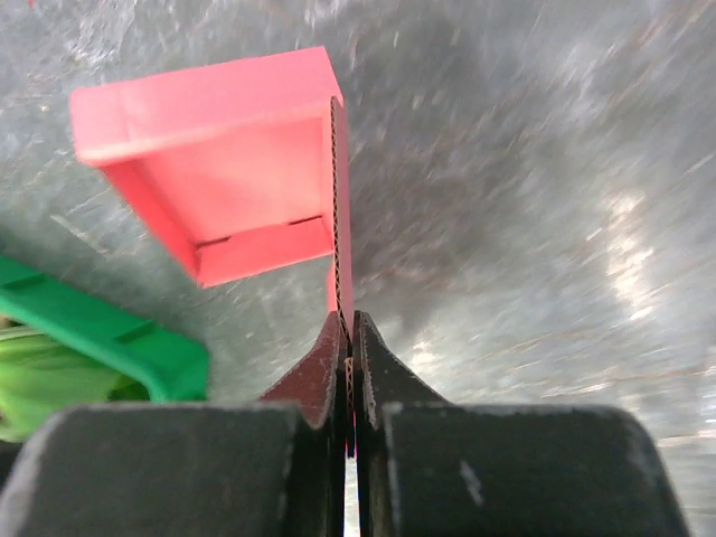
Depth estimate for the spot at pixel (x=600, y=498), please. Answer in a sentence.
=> The distance between the lens and the spot at pixel (x=600, y=498) is 30 millimetres.
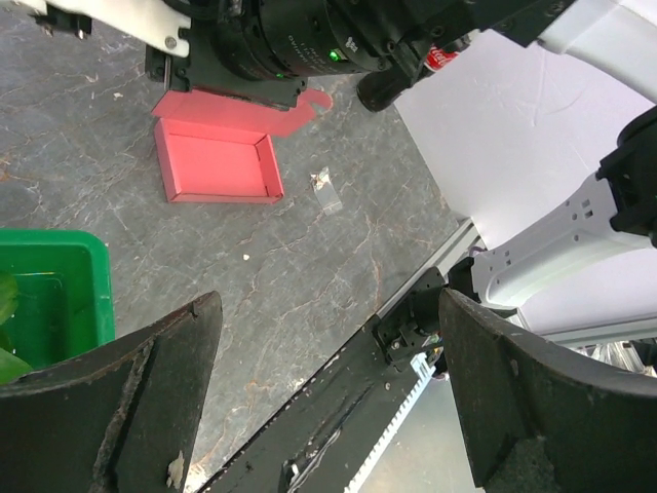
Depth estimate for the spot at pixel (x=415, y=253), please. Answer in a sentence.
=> The distance between the lens and the spot at pixel (x=415, y=253) is 653 millimetres.
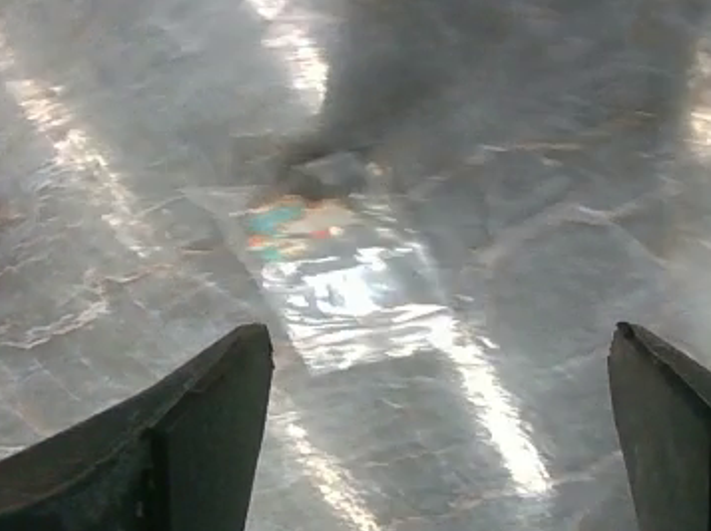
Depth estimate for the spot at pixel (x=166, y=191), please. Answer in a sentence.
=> The distance between the lens and the spot at pixel (x=166, y=191) is 172 millimetres.
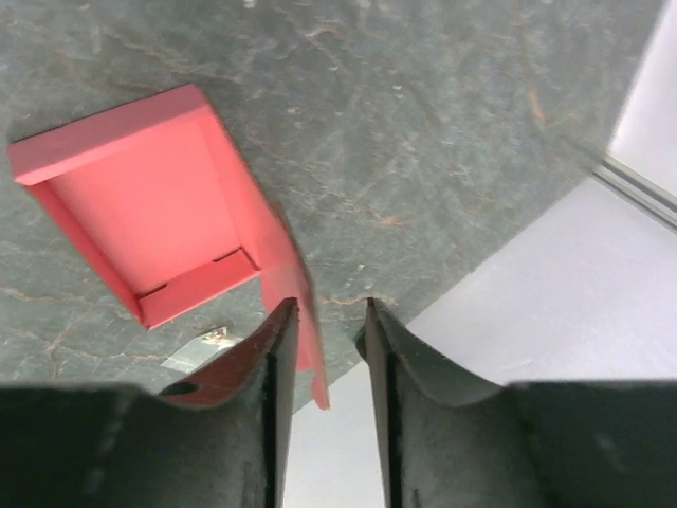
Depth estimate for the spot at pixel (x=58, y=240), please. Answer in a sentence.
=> The distance between the lens and the spot at pixel (x=58, y=240) is 208 millimetres.
